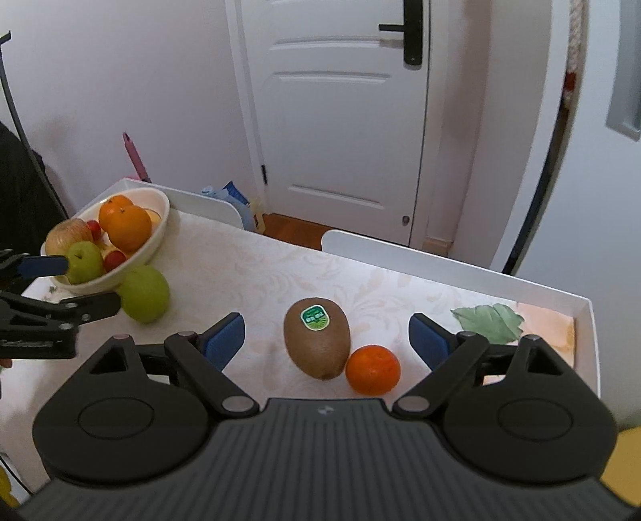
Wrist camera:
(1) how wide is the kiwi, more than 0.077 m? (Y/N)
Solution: N
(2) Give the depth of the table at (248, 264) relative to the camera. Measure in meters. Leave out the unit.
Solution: 0.31
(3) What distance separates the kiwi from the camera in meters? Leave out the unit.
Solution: 0.20
